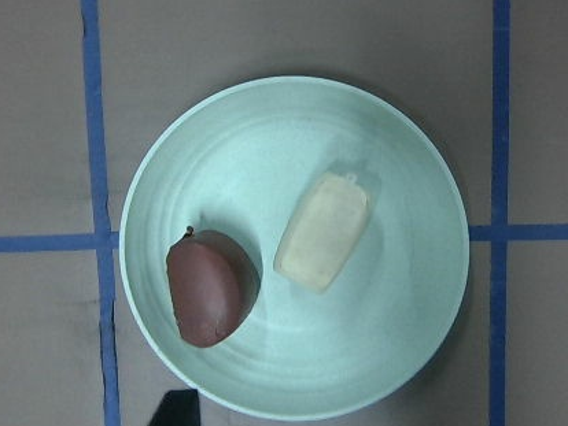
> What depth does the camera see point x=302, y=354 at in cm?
roughly 39.9 cm
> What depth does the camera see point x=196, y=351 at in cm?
roughly 39.7 cm
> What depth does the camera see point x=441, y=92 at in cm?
roughly 36.8 cm
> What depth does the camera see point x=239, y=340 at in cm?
roughly 40.3 cm
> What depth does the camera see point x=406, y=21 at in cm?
roughly 36.2 cm
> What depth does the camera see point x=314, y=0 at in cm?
roughly 36.5 cm
